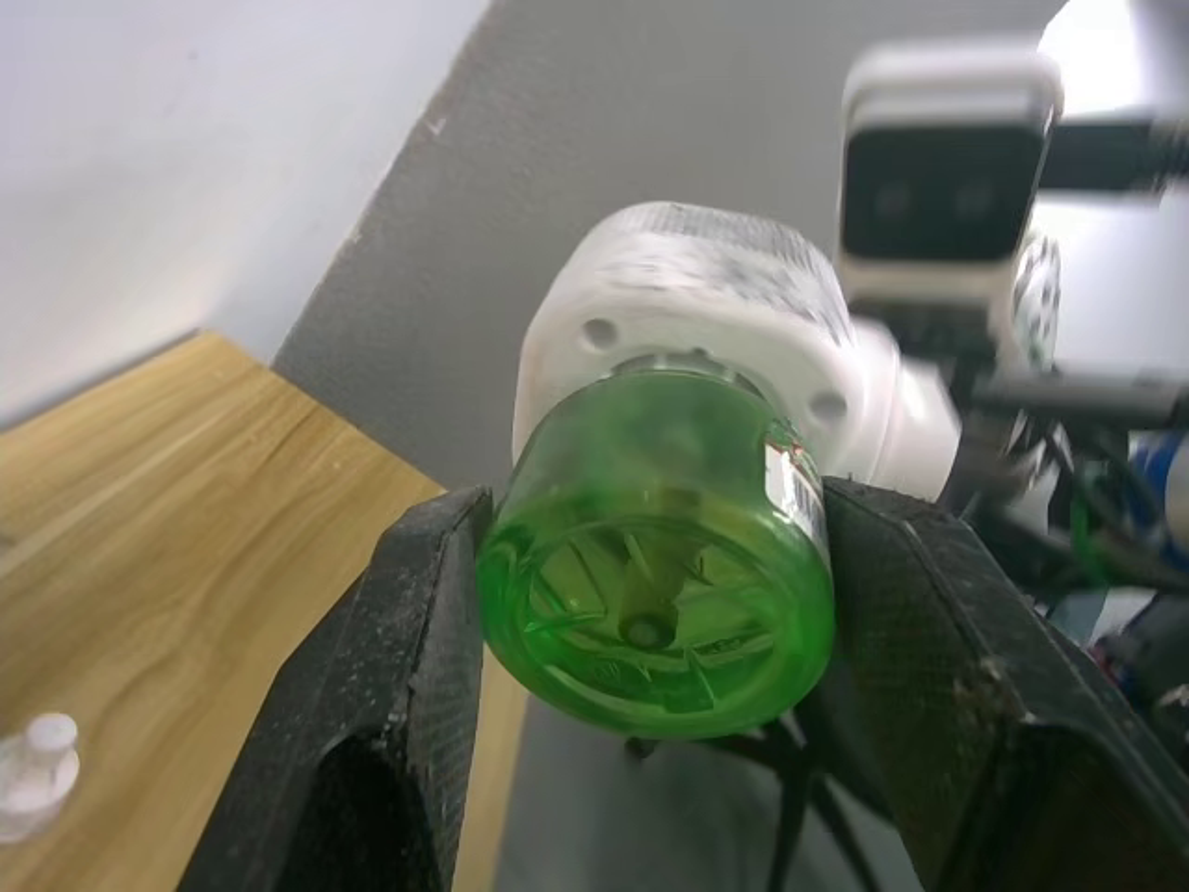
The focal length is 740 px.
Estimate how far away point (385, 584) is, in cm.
7.3
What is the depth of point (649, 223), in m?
0.120
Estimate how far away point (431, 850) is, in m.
0.063
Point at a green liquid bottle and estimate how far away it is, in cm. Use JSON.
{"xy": [658, 599], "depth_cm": 8.6}
